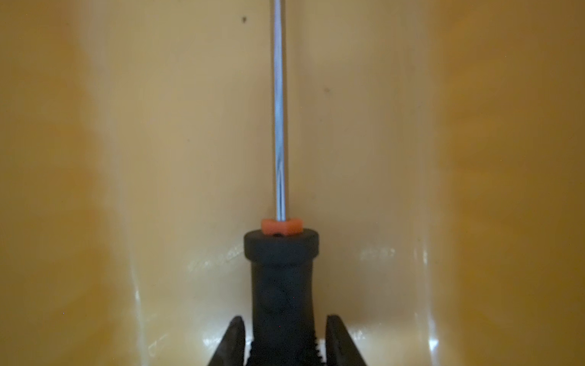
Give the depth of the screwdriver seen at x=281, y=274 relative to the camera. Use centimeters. 8.0
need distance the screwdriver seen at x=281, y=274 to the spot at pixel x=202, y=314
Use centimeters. 6.2
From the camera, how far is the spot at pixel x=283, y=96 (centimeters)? 8.8
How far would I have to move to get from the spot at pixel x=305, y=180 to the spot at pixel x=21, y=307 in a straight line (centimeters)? 10.6
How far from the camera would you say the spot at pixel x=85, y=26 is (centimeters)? 10.4
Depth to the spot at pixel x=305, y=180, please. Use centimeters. 11.0
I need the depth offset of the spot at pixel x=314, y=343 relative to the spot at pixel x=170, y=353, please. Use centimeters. -3.7
